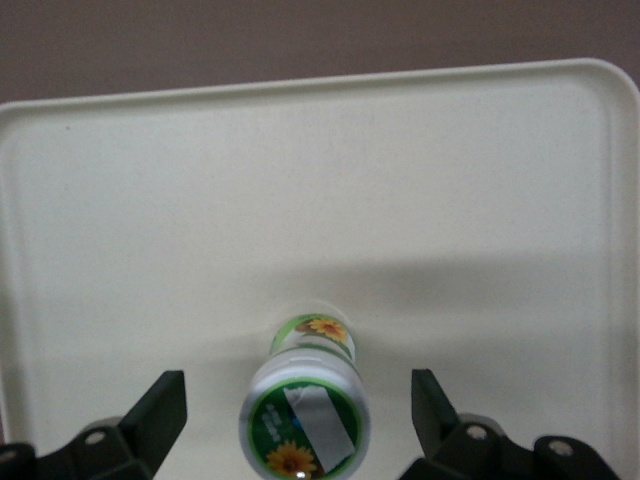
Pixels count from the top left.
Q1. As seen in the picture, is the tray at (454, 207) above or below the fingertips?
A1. The tray at (454, 207) appears above the fingertips in the picture.

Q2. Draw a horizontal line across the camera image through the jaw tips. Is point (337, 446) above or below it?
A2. Point (337, 446) appears below the jaw tips in the camera image.

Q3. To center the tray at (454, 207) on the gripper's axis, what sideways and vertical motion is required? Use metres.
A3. You'd move 0.086 metres to the right and 0.063 metres up.

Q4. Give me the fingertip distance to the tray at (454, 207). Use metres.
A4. My estimate: 0.135 metres.

